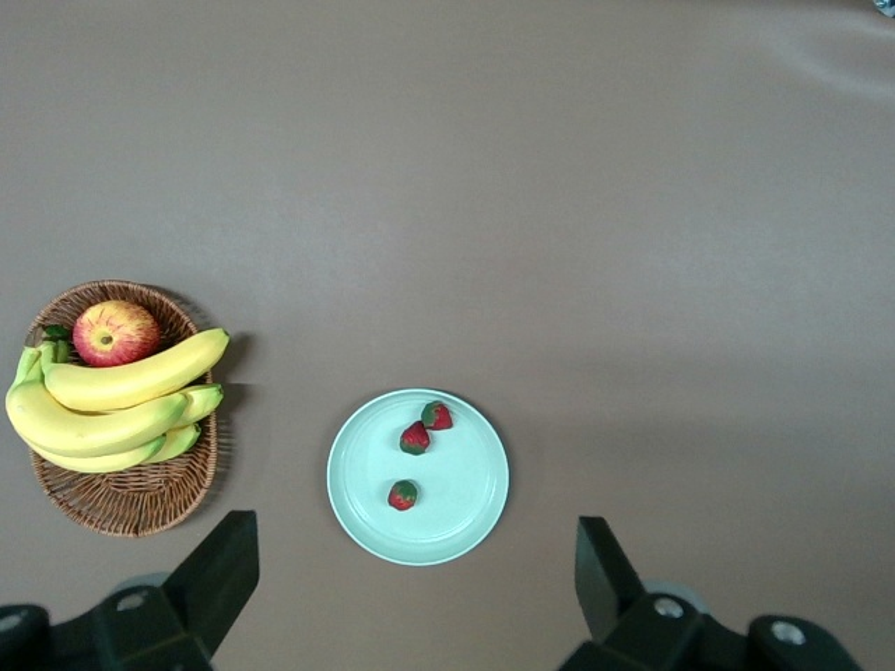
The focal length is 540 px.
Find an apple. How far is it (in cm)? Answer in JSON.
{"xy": [116, 332], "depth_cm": 53.4}
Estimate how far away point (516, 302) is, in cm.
60.0
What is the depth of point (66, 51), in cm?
57.6
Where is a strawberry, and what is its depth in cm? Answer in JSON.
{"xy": [414, 436], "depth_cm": 57.9}
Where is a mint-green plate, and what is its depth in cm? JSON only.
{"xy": [462, 475], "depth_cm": 60.9}
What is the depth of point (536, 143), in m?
0.585
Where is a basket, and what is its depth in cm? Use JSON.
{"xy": [137, 502], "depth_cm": 60.8}
